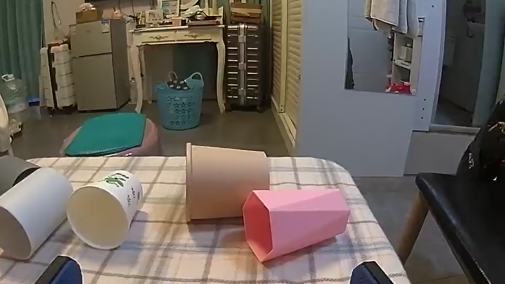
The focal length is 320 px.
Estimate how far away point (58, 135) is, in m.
2.212
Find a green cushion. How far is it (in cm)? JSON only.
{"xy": [106, 135], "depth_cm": 77.2}
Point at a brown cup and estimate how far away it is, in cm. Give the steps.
Position in the image: (222, 177)
Edges: (186, 181), (268, 183)
Apparent size = √((268 − 186)² + (183 − 181)²) = 82 px
Physical size ≈ 8.6 cm
Depth = focal length × physical size ÷ apparent size = 320 × 8.6 ÷ 82 = 33.6 cm
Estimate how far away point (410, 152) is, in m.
1.464
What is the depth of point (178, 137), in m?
2.106
